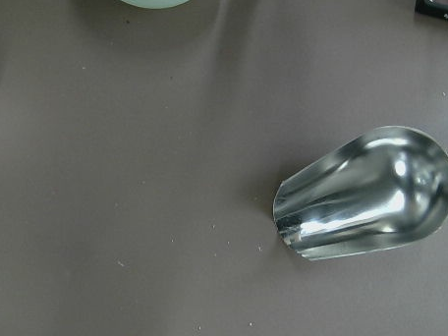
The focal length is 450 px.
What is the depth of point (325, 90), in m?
0.420
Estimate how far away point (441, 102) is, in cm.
42.7
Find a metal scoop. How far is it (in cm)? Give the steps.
Position in the image: (369, 193)
Endpoints: (395, 126), (431, 233)
Span in pixels = sqrt((431 - 395)^2 + (233 - 126)^2) = 113 px
Physical span: about 9.2 cm
Depth = focal length * physical span / span in pixels = 450 * 9.2 / 113 = 36.6 cm
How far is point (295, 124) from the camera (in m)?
0.414
